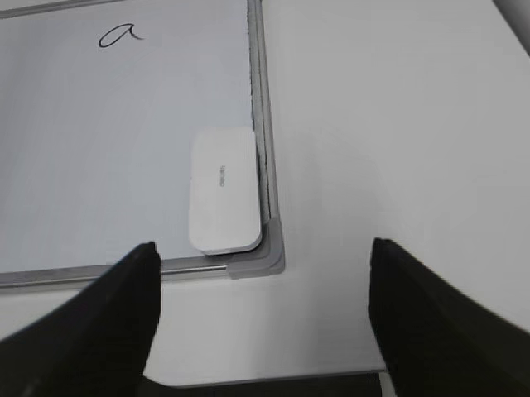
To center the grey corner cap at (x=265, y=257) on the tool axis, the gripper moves 5 millimeters to the right and 128 millimeters down.
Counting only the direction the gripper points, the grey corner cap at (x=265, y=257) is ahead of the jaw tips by 189 millimeters.
